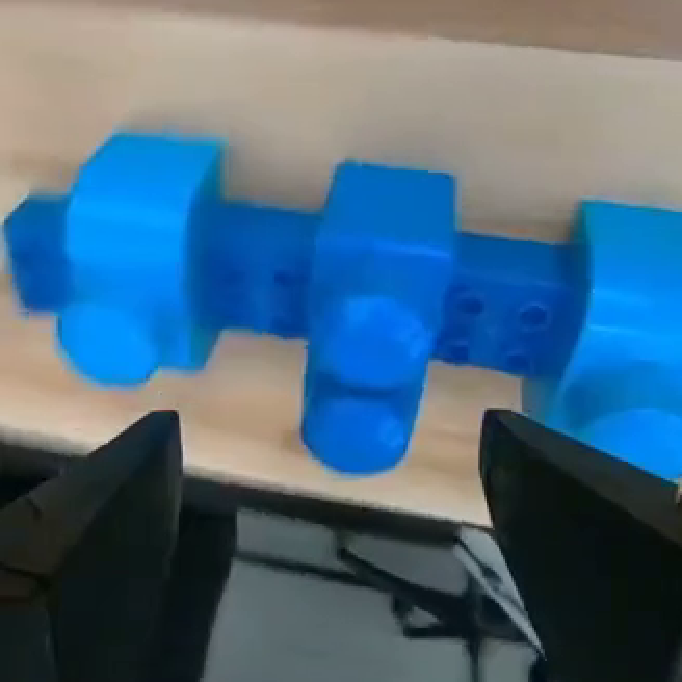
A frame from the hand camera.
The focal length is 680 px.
As seen in the picture, which way should the gripper move horizontally to make room between itself and the glossy blue plastic block @ x=383, y=246? left
Would the large blue block @ x=643, y=344 need to be nudged right or left to be horizontally centred in the image? left
